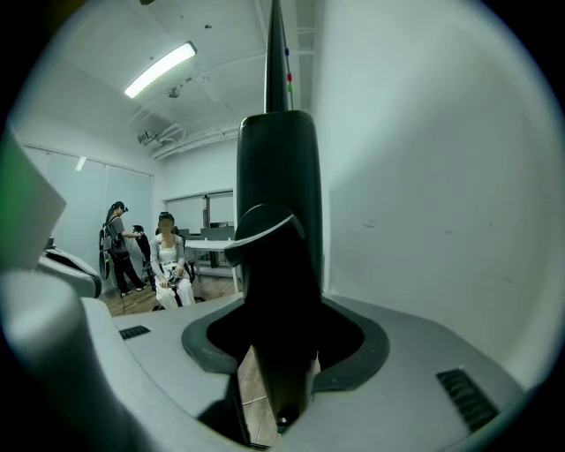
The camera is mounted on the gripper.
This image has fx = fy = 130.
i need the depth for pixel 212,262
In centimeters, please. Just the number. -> 281.3
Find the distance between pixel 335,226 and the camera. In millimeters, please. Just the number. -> 1200
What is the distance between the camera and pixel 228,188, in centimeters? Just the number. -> 249.8
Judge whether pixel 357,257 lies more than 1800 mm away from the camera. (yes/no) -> no
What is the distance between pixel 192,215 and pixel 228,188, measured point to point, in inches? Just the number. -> 45.6
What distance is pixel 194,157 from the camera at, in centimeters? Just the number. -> 256.0
